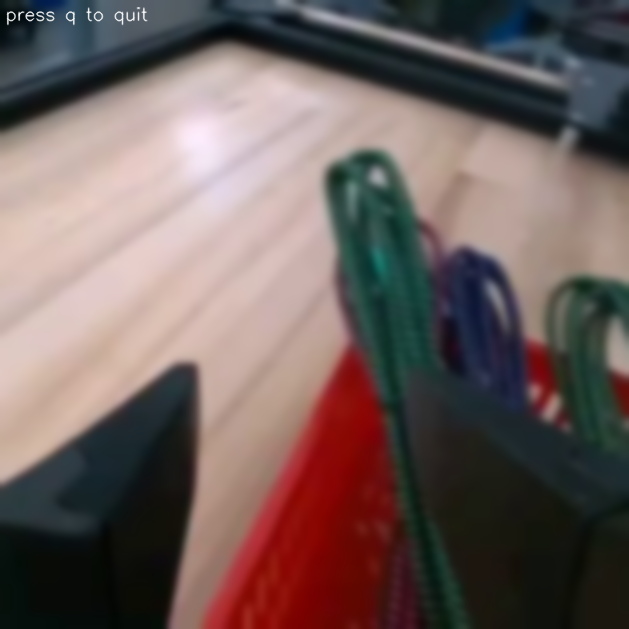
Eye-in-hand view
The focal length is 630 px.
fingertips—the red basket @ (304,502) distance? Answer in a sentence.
Measured from the fingertips, the red basket @ (304,502) is 5.5 cm away.
